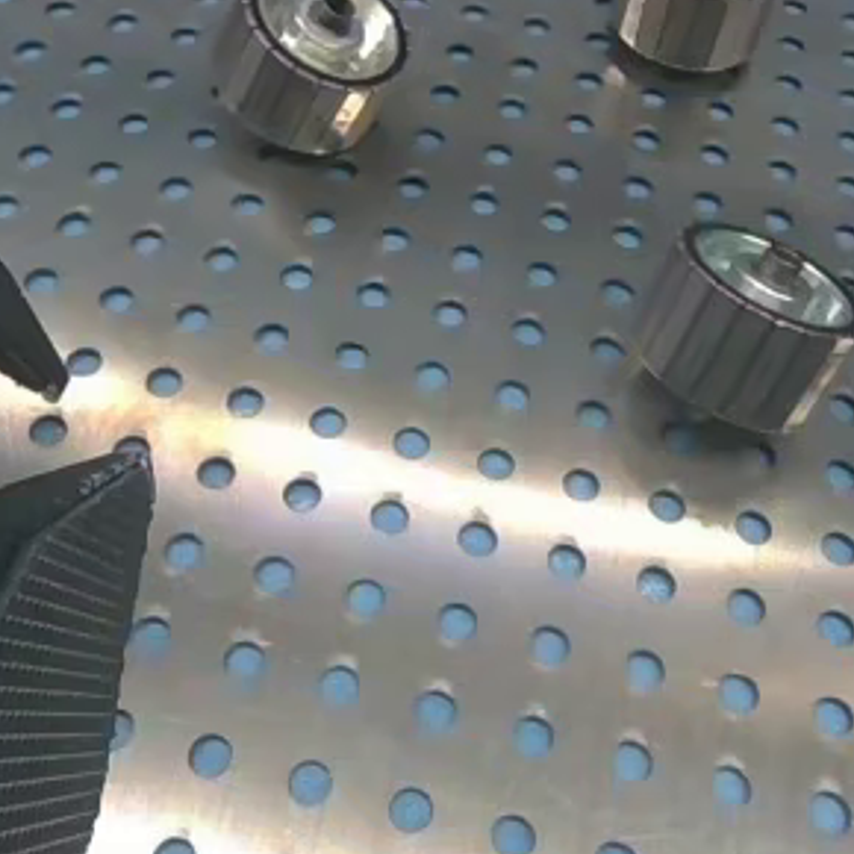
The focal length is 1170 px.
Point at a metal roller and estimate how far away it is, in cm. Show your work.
Location: (746, 325)
Endpoints: (654, 282), (836, 373)
Size in pixels = sqrt((836 - 654)^2 + (373 - 282)^2) = 203 px
Real size ≈ 3.6 cm
Distance = focal length * real size / size in pixels = 1170 * 3.6 / 203 = 20.7 cm
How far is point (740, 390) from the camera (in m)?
0.205
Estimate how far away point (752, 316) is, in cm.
19.9
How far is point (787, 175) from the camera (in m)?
0.272
